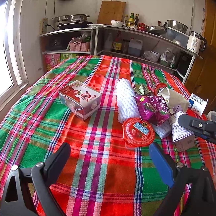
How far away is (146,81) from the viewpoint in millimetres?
329

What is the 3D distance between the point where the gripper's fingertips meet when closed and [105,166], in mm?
38

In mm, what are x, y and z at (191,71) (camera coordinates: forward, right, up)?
(878, 996, 464)

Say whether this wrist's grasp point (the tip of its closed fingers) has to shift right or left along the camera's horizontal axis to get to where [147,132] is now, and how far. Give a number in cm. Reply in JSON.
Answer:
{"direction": "right", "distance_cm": 5.0}

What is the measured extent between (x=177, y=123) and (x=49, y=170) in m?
0.18

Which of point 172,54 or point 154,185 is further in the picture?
point 172,54

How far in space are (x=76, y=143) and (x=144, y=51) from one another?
50.62 inches

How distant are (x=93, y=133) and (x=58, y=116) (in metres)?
0.07

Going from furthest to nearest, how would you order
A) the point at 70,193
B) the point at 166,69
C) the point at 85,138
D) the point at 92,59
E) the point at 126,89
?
the point at 166,69, the point at 92,59, the point at 126,89, the point at 85,138, the point at 70,193

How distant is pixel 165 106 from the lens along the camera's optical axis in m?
0.15

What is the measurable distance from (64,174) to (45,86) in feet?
0.78

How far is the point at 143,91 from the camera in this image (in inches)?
7.59

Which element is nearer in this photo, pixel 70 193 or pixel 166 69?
pixel 70 193

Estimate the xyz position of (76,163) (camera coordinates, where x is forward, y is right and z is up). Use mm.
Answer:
(122, -43, -76)

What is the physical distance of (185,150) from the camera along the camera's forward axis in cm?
14.8

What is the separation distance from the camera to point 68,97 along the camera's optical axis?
0.17 metres

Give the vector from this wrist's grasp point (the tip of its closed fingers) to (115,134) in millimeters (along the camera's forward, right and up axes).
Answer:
(38, 11, -2)

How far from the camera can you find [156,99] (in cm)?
15.9

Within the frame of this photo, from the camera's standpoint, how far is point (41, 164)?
61 mm

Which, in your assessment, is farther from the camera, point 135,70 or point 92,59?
point 92,59

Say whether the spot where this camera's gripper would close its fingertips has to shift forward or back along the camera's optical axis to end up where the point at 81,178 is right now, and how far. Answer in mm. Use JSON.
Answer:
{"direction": "back", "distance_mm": 22}

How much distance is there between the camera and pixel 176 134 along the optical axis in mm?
125

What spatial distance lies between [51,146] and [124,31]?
1.33m

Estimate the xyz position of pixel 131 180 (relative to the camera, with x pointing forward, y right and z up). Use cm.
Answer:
(11.0, 3.2, -9.7)

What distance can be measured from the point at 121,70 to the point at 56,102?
0.853 ft

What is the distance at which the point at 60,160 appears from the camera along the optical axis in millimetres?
78

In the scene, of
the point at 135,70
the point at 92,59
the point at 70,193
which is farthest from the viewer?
the point at 92,59
